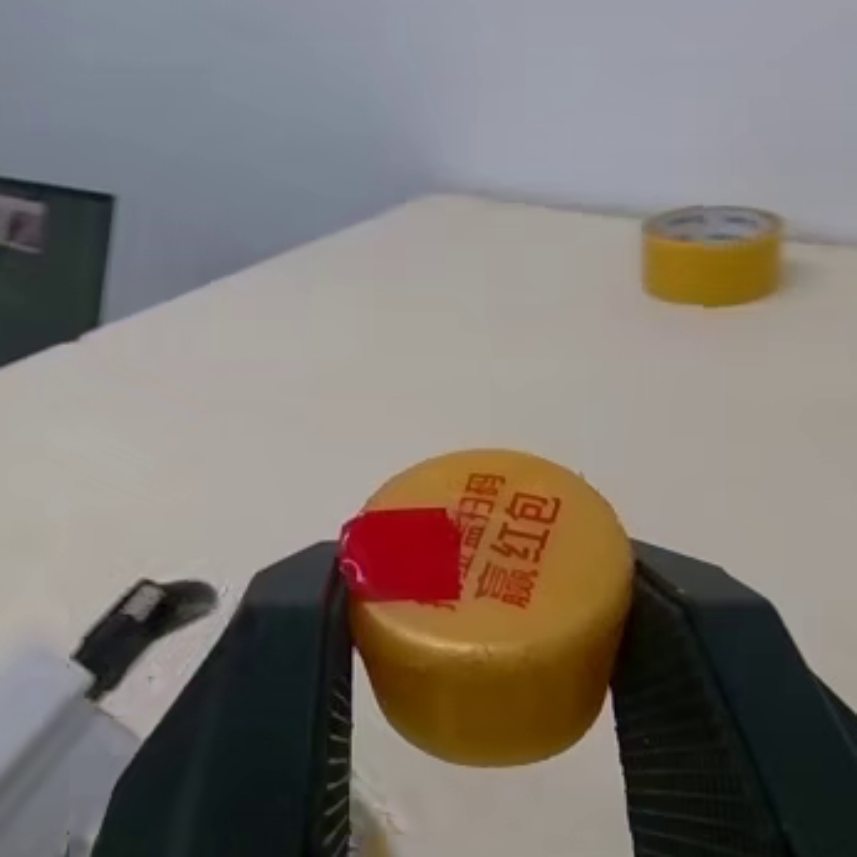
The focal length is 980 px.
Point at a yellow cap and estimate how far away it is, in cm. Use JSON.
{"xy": [499, 565], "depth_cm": 9.1}
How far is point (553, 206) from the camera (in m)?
0.80
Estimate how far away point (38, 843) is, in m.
0.14
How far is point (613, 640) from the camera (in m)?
0.09
